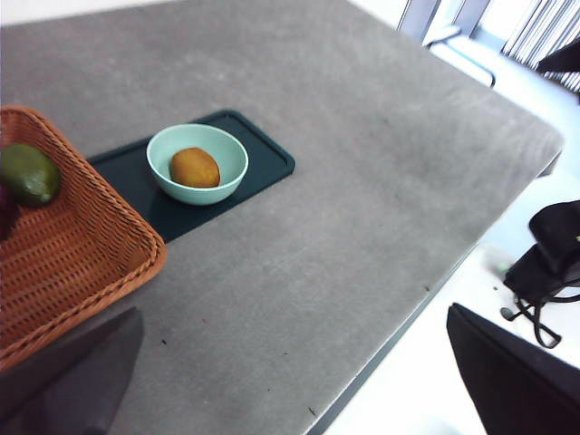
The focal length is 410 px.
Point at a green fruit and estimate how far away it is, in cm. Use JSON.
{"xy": [31, 176], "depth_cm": 42.5}
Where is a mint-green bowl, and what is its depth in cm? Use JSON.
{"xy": [227, 149], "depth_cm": 54.9}
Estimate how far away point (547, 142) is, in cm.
84.1
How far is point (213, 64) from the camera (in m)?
0.747
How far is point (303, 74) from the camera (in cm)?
79.7
